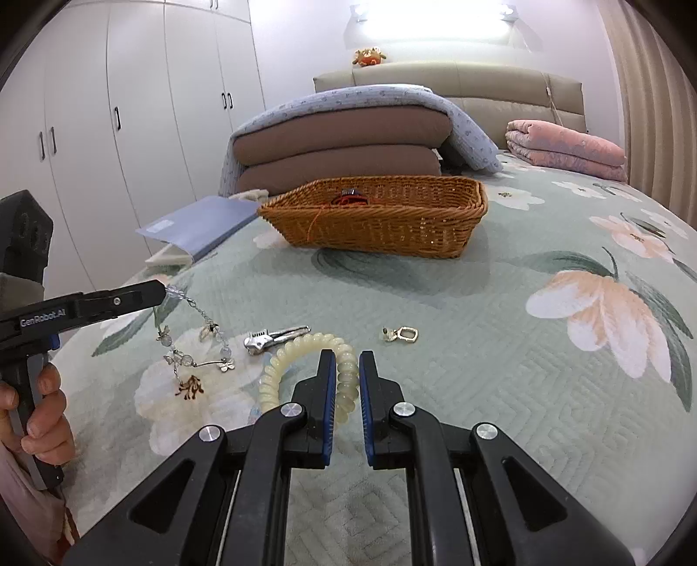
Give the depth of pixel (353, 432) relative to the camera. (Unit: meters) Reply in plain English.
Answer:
From where the picture was taken, pixel (353, 432) is about 0.137 m away.
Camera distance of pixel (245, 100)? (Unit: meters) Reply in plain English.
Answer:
In this image, the depth of pixel (245, 100) is roughly 1.506 m.
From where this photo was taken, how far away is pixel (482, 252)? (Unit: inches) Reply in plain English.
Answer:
Relative to the camera, pixel (482, 252) sits at a depth of 11.2 in.
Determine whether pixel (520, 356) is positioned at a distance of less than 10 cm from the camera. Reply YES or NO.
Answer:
NO
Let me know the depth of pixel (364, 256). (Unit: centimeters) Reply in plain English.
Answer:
Seen from the camera, pixel (364, 256) lies at a depth of 31.4 cm.
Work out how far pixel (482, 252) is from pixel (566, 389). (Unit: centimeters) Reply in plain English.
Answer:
The straight-line distance between pixel (482, 252) and pixel (566, 389) is 19.5 cm.
